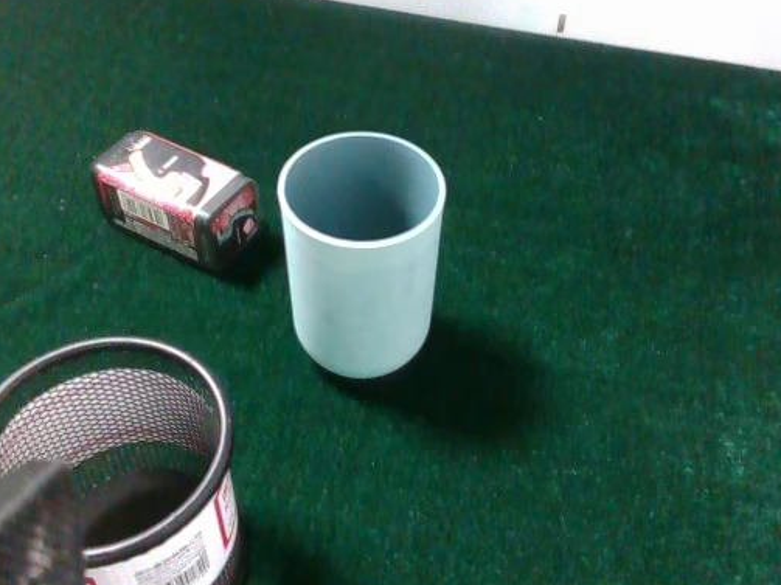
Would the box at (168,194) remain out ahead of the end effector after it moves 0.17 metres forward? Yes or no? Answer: Yes.
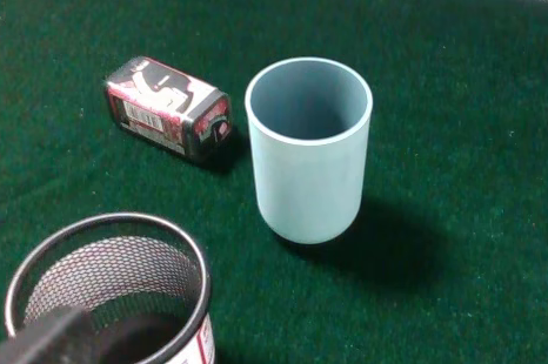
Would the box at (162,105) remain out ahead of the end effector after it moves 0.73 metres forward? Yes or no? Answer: No.
